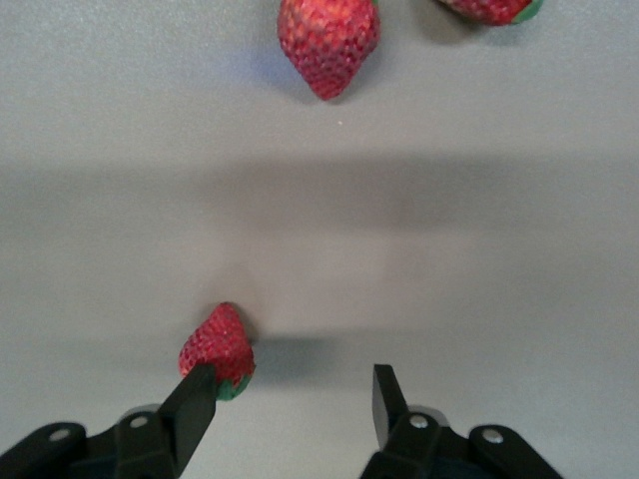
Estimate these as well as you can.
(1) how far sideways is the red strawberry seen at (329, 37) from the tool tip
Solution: Probably 13 millimetres right.
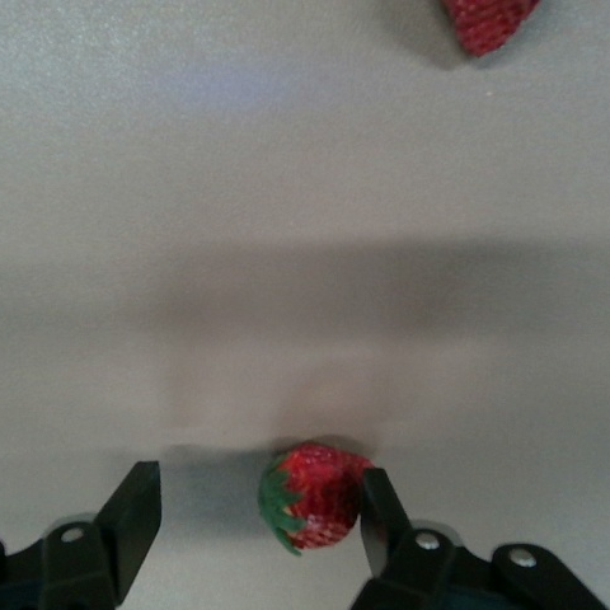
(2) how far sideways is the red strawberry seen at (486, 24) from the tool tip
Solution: Probably 56 millimetres right.
